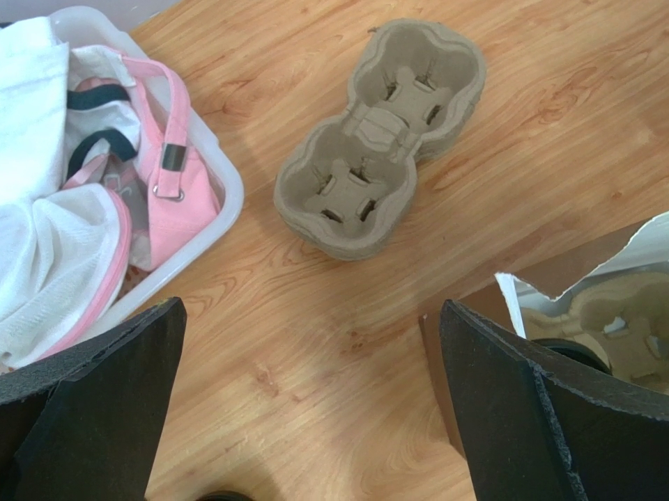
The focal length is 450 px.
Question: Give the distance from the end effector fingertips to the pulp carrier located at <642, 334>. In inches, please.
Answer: 14.2

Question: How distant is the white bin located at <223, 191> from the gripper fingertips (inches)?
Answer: 9.1

